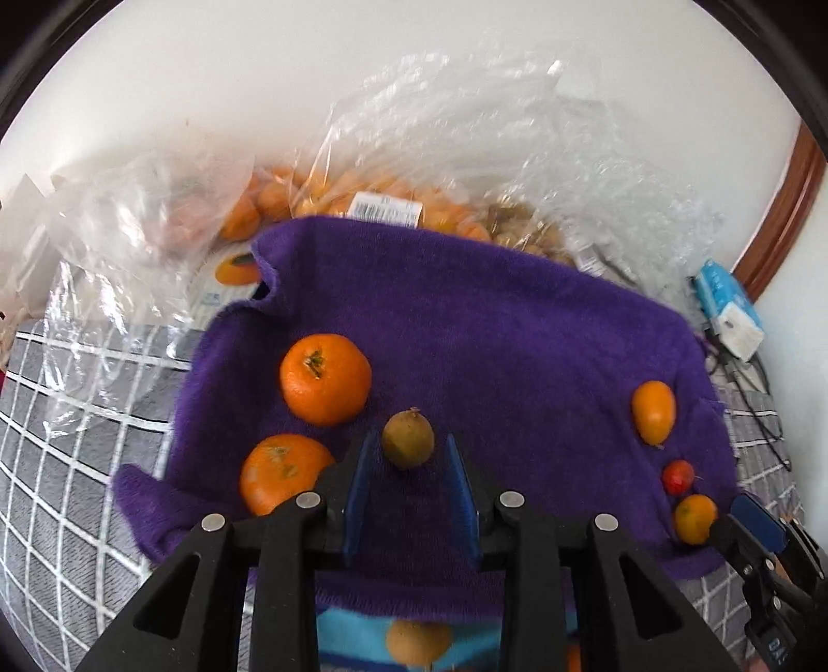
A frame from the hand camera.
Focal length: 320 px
Between the purple towel and the small brown round fruit at (x=407, y=442), the one that lies farther from the camera is the purple towel.
The estimated distance from the purple towel at (x=521, y=353) to the small brown round fruit at (x=407, y=442) is 102 mm.
The estimated width of the small brown round fruit at (x=407, y=442) is 23 mm.
